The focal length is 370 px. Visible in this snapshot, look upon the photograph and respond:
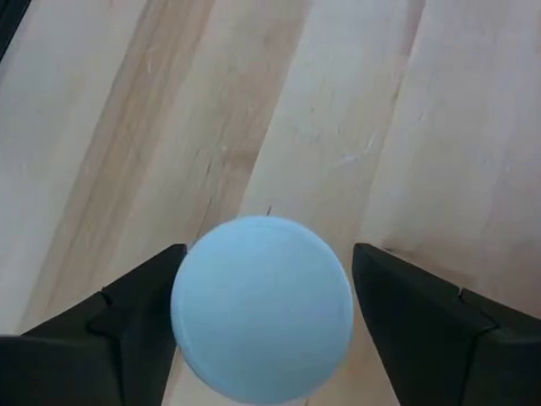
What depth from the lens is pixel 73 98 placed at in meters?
0.163

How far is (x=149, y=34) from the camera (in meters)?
0.167

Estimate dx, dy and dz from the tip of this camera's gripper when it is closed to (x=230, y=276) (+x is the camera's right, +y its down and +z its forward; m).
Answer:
(-0.011, -0.002, -0.032)

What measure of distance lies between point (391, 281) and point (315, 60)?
0.106 m

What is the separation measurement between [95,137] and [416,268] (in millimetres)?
139

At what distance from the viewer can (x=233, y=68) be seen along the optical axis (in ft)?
0.524

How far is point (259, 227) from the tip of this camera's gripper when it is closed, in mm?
32

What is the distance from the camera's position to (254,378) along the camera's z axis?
7.5cm

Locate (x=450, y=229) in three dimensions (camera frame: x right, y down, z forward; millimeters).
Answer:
(65, 10, 138)

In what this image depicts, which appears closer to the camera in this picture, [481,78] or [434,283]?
[434,283]

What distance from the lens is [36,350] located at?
3.7cm

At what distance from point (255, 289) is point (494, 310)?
0.045m

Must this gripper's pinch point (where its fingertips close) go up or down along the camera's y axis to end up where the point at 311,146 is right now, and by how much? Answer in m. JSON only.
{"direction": "up", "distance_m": 0.040}

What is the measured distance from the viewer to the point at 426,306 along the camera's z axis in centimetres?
7.6

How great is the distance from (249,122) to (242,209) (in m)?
0.037

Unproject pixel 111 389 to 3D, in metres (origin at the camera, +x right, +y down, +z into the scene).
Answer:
(-0.025, 0.029, 0.055)

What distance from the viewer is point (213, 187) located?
14.9 centimetres

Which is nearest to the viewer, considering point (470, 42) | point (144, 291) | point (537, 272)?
point (144, 291)

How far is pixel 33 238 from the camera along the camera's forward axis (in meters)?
0.150

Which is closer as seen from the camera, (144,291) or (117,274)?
(144,291)

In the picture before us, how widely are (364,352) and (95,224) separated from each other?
11.6 centimetres

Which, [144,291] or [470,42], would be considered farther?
[470,42]

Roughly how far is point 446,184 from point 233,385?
109 mm

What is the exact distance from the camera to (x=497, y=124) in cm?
14.5

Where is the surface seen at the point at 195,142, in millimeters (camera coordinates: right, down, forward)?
(-32, -26, 153)

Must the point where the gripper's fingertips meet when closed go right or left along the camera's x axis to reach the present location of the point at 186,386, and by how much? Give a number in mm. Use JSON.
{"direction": "left", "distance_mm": 33}

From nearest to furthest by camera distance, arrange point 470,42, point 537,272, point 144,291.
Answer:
1. point 144,291
2. point 537,272
3. point 470,42
